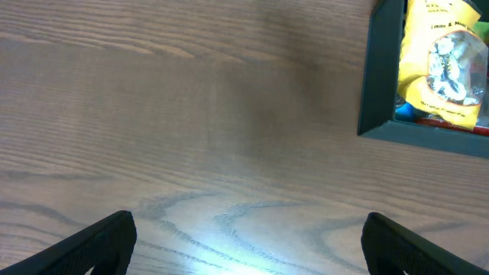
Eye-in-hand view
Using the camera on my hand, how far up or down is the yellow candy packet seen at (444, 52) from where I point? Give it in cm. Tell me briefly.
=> You need 3.9cm up.
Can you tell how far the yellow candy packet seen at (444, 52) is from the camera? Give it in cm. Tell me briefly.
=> Around 26.1cm.
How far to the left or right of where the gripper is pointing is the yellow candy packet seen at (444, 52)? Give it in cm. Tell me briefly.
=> 21.1cm right, more or less.
